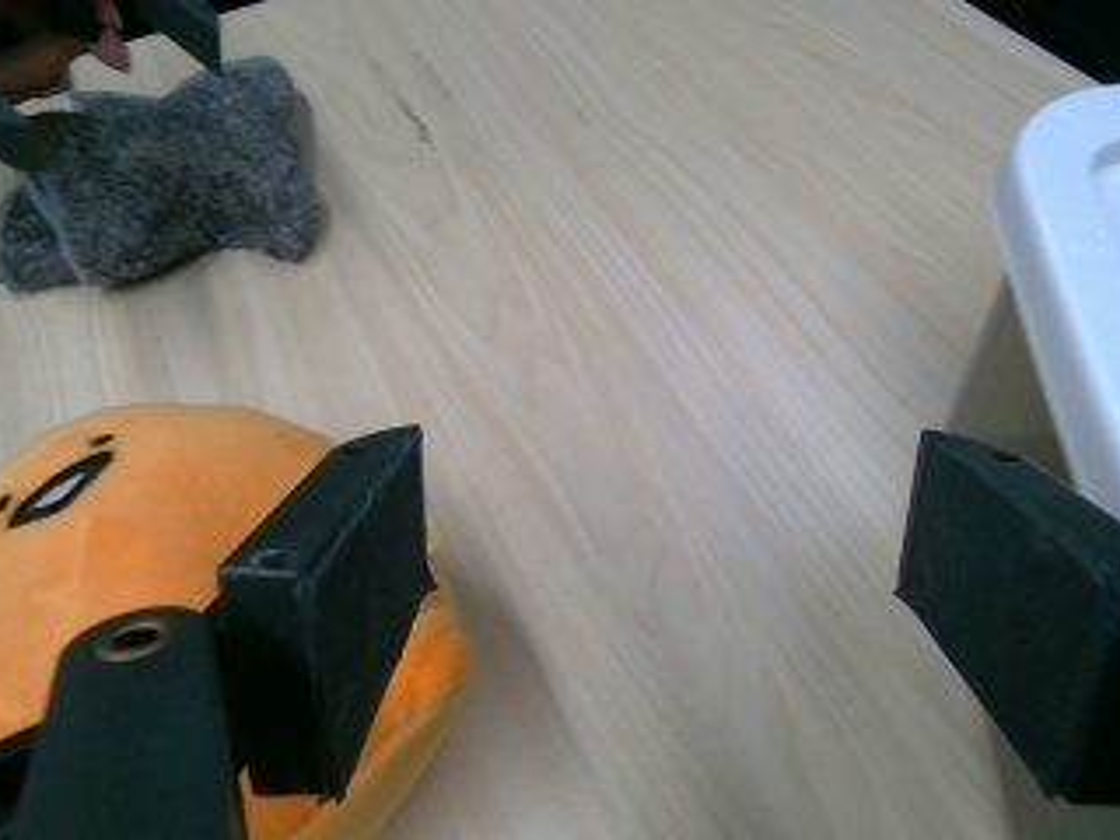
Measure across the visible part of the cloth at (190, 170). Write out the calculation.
Real size ~ 14.0 cm
Edge pixels: (8, 196), (299, 156)
Size in the image = sqrt((299 - 8)**2 + (196 - 156)**2) = 294 px
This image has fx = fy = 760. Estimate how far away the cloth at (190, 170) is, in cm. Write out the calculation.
Depth = focal length * real size / size in the image = 760 * 14.0 / 294 = 36.2 cm
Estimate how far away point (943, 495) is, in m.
0.092
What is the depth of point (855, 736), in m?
0.235
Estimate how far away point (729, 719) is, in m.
0.240
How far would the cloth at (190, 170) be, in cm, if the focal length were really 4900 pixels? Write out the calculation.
Depth = focal length * real size / size in the image = 4900 * 14.0 / 294 = 233.3 cm
